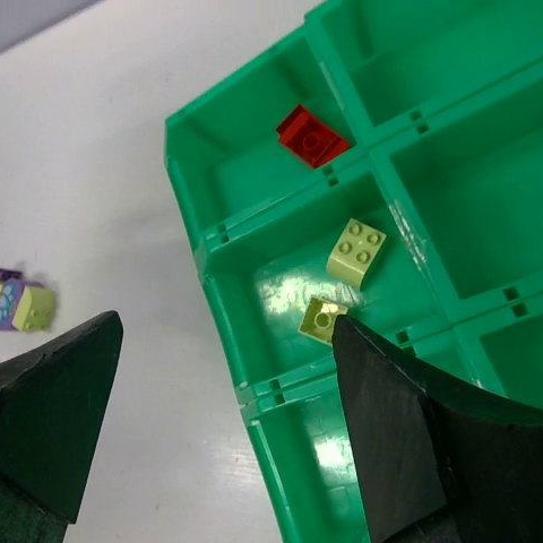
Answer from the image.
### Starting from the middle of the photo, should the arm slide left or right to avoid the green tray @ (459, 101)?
left

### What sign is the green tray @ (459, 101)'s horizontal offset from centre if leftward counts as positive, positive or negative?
negative

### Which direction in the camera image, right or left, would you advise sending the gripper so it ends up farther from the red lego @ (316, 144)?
left

